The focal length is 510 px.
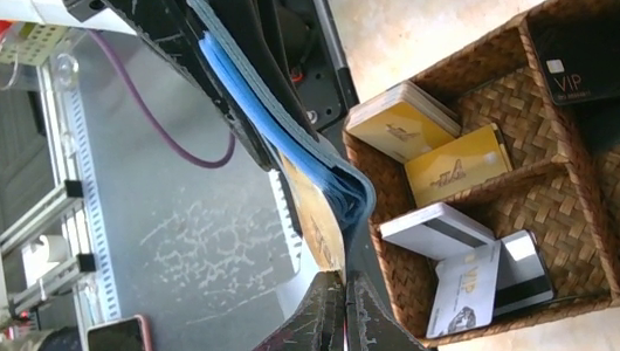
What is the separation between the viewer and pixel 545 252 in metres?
0.370

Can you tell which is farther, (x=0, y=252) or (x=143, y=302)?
(x=0, y=252)

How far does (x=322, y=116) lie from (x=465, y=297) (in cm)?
23.6

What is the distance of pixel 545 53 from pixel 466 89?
0.099 meters

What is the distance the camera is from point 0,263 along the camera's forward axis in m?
0.945

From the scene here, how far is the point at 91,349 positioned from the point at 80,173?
0.271 metres

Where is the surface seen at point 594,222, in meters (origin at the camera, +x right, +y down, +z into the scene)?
(0.169, 0.028, 0.282)

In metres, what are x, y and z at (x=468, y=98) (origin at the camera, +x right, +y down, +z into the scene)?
(0.135, -0.064, 0.422)

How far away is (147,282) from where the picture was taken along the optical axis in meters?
0.695

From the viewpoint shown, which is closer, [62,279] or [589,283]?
[589,283]

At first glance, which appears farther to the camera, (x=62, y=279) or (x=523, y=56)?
(x=62, y=279)

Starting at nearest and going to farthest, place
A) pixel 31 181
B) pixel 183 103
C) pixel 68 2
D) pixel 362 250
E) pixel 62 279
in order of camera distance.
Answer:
pixel 68 2 < pixel 362 250 < pixel 183 103 < pixel 62 279 < pixel 31 181

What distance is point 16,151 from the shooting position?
10.028 feet

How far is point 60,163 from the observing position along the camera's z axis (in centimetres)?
87.3

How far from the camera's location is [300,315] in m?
0.105

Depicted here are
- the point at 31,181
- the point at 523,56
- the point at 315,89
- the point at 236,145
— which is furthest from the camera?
the point at 31,181

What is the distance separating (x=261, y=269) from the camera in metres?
0.559

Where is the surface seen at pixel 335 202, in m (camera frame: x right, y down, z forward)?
(0.008, 0.008, 0.145)

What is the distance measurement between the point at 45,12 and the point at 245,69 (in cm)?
35.7

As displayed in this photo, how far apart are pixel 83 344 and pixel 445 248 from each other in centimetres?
63.2

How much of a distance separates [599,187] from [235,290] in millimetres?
398

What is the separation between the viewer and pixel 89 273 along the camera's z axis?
78.2 cm

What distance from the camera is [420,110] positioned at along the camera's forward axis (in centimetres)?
38.1
